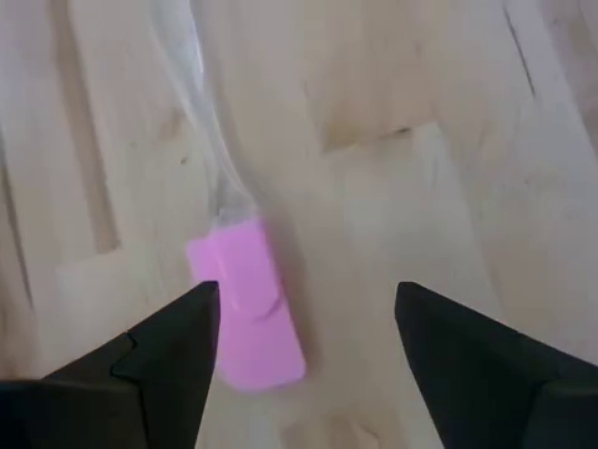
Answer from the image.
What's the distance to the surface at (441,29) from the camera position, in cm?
15.5 cm
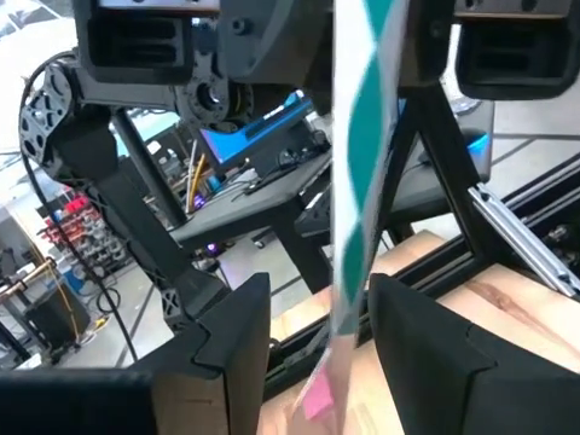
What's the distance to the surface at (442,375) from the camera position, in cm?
6.6 cm
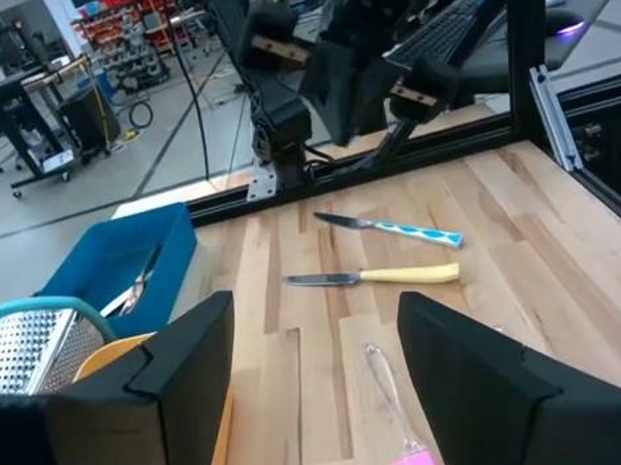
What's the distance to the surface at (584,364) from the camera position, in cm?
36.3 cm
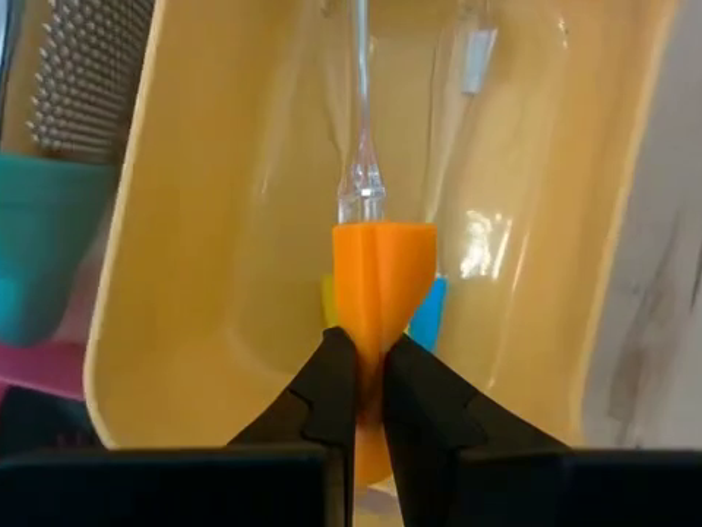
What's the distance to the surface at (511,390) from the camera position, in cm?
18.5 cm
